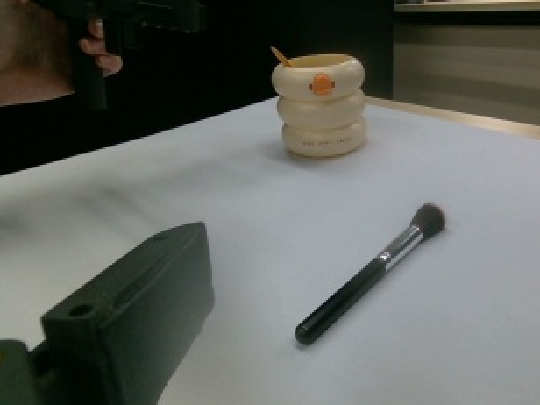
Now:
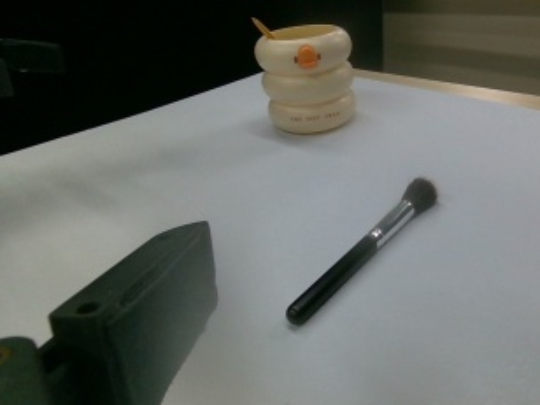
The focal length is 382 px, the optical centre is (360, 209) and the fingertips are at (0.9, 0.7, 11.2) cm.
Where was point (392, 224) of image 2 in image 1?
[401, 248]
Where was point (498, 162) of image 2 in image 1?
[506, 190]
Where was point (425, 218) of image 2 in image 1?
[433, 243]
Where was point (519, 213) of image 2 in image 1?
[526, 240]
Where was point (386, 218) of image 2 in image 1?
[395, 242]
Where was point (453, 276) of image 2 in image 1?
[460, 300]
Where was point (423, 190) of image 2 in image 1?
[431, 215]
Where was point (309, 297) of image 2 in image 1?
[318, 316]
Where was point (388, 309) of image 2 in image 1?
[395, 331]
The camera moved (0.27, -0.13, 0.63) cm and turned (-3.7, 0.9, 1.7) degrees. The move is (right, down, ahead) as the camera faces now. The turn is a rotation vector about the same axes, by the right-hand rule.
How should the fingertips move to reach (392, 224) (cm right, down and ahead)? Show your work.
In image 1: (401, 248)
Lens distortion: small
Without the rotation = (401, 248) rotated by (3.7, -0.9, -1.7) degrees = (396, 222)
Disparity in x = 396 - 392 = 4 px, too small to triangulate
Depth by eye: about 25.9 cm
Right of the camera = (x - centre x) * depth / focal length = (392 - 360) * 25.9 / 382 = 2.2 cm
Down from the camera = (y - centre y) * depth / focal length = (224 - 209) * 25.9 / 382 = 1.0 cm
From the fingertips = (right, down, depth) - fingertips = (2.2, 1.0, 25.9) - (0.9, 0.7, 11.2) = (1.3, 0.3, 14.7) cm
If I closed now, would that point be between the fingertips? no
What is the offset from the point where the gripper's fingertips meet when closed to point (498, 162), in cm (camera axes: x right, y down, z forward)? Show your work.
In image 1: (506, 190)
Lens distortion: small
Without the rotation = (506, 190) rotated by (3.7, -0.9, -1.7) degrees = (499, 161)
Disparity in x = 499 - 498 = 1 px, too small to triangulate
Depth by eye: about 33.5 cm
Right of the camera = (x - centre x) * depth / focal length = (498 - 360) * 33.5 / 382 = 12.1 cm
Down from the camera = (y - centre y) * depth / focal length = (162 - 209) * 33.5 / 382 = -4.1 cm
From the fingertips = (right, down, depth) - fingertips = (12.1, -4.1, 33.5) - (0.9, 0.7, 11.2) = (11.2, -4.8, 22.3) cm
If I closed now, would that point be between the fingertips? no
